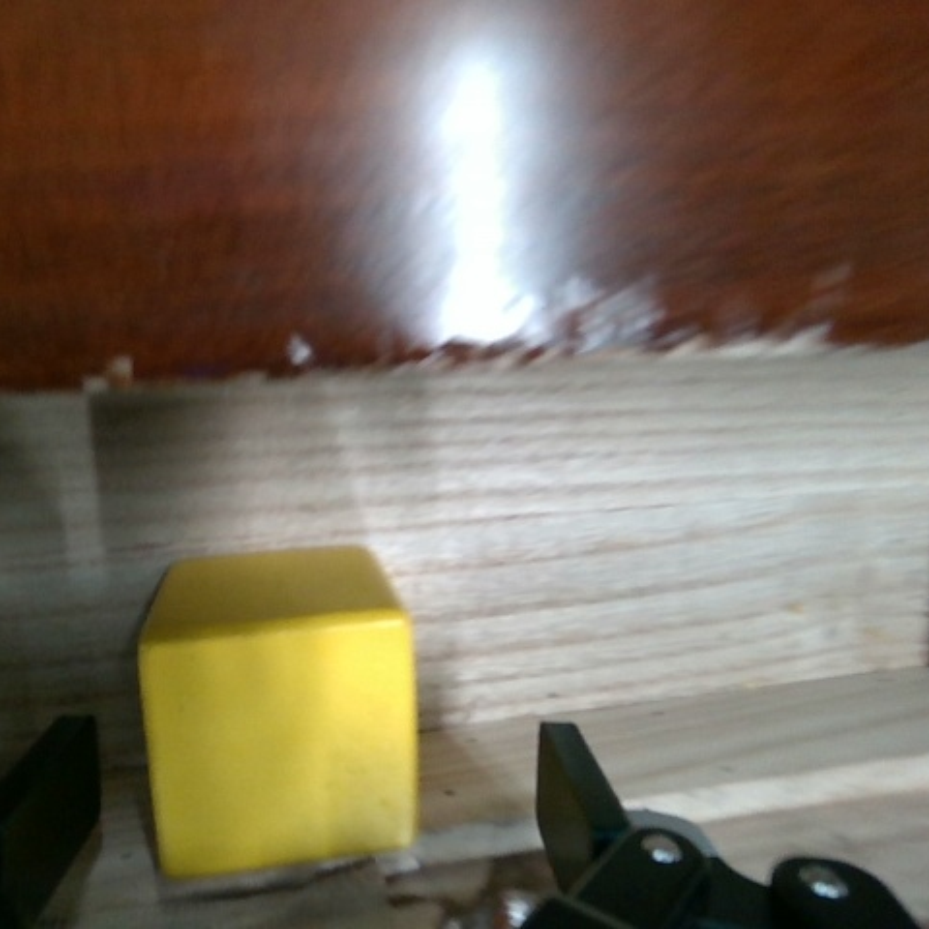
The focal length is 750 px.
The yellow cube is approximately 5.0cm in width.
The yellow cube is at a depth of 13.7cm.
